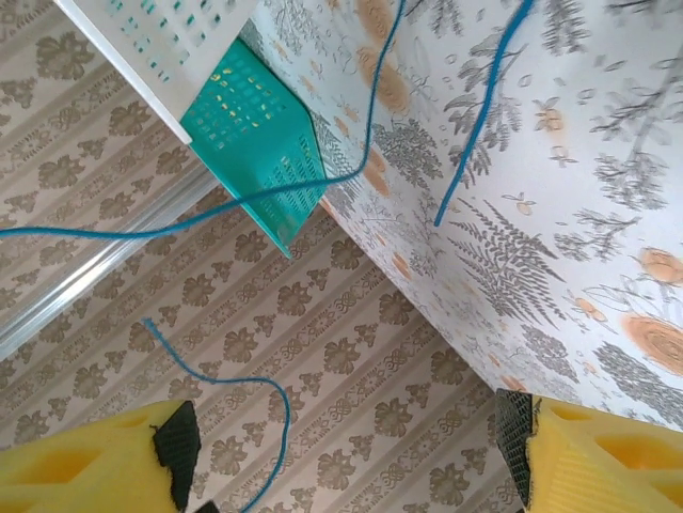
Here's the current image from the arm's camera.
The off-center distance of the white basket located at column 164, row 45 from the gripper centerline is 9 centimetres to the left.
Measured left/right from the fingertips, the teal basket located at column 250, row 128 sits 8 centimetres to the left.
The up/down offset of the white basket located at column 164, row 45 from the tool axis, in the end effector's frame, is 8 centimetres up.
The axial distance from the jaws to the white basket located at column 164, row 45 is 17 centimetres.
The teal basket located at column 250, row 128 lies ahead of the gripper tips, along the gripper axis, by 31 centimetres.
